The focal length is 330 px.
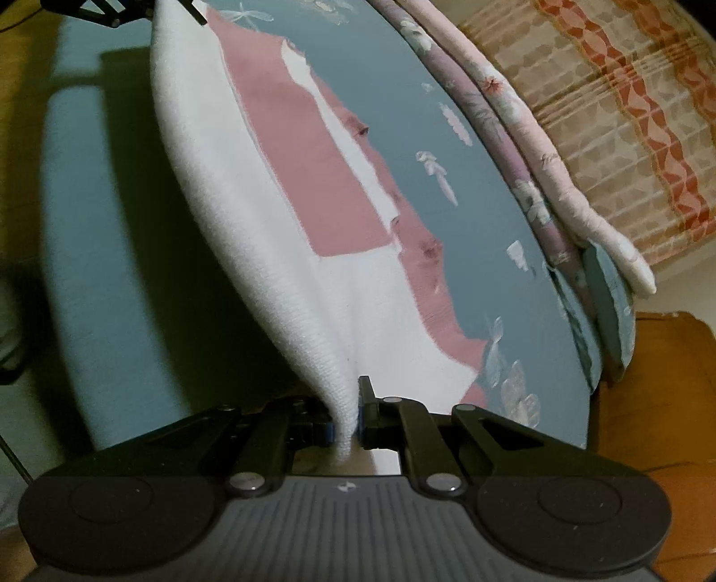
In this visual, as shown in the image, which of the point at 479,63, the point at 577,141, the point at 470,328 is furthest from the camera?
the point at 577,141

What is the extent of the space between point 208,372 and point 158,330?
0.120 ft

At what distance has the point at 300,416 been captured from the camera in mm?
95

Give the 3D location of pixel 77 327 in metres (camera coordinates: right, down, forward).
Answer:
(-0.138, 0.010, 0.129)

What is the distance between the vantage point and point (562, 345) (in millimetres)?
724

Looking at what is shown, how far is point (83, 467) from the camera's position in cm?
4.9

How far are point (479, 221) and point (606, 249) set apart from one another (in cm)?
58.2

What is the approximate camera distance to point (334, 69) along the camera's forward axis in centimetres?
41.4

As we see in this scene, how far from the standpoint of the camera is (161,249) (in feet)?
0.569

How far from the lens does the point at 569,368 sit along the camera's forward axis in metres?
0.723

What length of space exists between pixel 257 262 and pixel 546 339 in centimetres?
68.6

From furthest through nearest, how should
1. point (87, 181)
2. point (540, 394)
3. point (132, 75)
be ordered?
point (540, 394) → point (132, 75) → point (87, 181)

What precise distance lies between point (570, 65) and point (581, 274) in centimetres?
190.0

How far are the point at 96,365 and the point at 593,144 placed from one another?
260.5 cm

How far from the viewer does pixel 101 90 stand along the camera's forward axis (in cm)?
16.4

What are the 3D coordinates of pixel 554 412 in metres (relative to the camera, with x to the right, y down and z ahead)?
(0.395, 0.201, 0.529)

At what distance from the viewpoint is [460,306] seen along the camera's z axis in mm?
382

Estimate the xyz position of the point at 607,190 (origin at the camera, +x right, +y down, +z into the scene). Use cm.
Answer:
(178.1, -80.2, 167.4)

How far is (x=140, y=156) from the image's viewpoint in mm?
177

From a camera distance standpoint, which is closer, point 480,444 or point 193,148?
point 480,444

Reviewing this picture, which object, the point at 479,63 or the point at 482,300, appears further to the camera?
the point at 479,63

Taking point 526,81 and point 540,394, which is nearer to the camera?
point 540,394

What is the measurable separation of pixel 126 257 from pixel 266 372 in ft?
0.354
